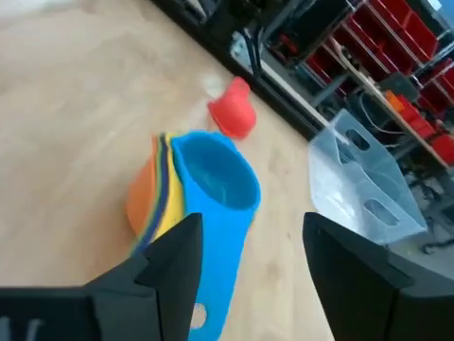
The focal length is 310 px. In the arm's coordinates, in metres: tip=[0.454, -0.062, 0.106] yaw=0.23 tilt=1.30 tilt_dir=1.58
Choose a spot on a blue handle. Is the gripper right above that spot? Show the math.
Blue handle: at (214, 275)
Where the gripper would land: (117, 326)
Gap right in the image: about 0.024 m
Gap up in the image: about 0.014 m
Image right, in the arm's axes = (cos(yaw), sin(yaw)) = (cos(0.23), sin(0.23)) = (0.974, 0.228)
Image up, in the arm's axes = (-sin(yaw), cos(yaw)) = (-0.228, 0.974)
Move = gap right * image right + gap up * image up = 0.024 * (0.974, 0.228) + 0.014 * (-0.228, 0.974) = (0.020, 0.019) m
Goal = tip + move = (0.454, -0.062) + (0.020, 0.019) = (0.474, -0.043) m
Length of the move = sqrt(0.020^2 + 0.019^2) = 0.028 m
Lined up (within 0.02 m)? 0.028 >= 0.02, so no
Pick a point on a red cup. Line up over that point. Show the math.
Red cup: at (234, 112)
Where the gripper would land: (117, 326)
Gap right in the image: about 0.060 m
Gap up in the image: about 0.249 m
Image right, in the arm's axes = (cos(yaw), sin(yaw)) = (cos(0.23), sin(0.23)) = (0.974, 0.228)
Image up, in the arm's axes = (-sin(yaw), cos(yaw)) = (-0.228, 0.974)
Move = gap right * image right + gap up * image up = 0.060 * (0.974, 0.228) + 0.249 * (-0.228, 0.974) = (0.002, 0.256) m
Goal = tip + move = (0.454, -0.062) + (0.002, 0.256) = (0.456, 0.194) m
Length of the move = sqrt(0.002^2 + 0.256^2) = 0.256 m
Already lined up (within 0.02 m)? 0.256 >= 0.02, so no
